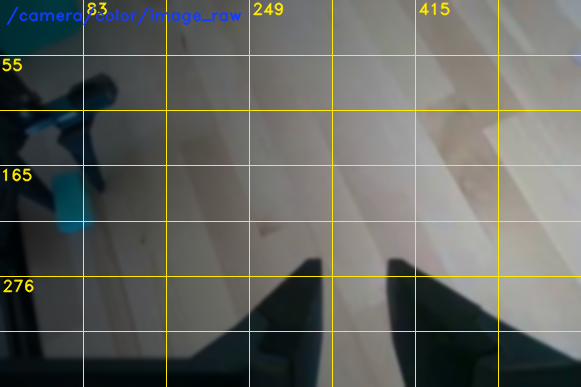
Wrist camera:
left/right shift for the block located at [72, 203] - 26.0 cm left
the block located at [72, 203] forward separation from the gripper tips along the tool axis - 26.8 cm
